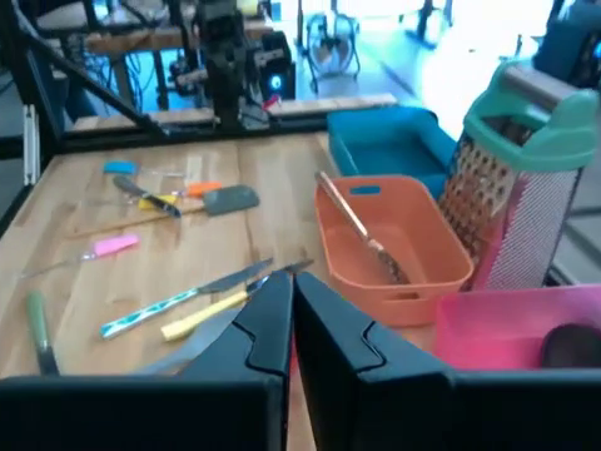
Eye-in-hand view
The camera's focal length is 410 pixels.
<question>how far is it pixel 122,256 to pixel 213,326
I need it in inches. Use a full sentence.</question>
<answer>A straight line from pixel 122,256 to pixel 213,326 would be 7.8in long.</answer>
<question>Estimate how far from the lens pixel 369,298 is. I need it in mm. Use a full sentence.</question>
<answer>In this image, the depth of pixel 369,298 is roughly 417mm.</answer>
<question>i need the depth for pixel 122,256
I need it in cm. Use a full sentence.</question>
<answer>Pixel 122,256 appears at a camera distance of 54.7cm.</answer>
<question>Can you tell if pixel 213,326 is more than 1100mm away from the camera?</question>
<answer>Nope</answer>
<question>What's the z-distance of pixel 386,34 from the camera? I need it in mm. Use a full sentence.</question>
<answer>The estimated depth of pixel 386,34 from the camera is 4594mm.</answer>
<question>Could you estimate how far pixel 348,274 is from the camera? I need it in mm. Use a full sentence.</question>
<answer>The z-distance from the camera to pixel 348,274 is 523mm.</answer>
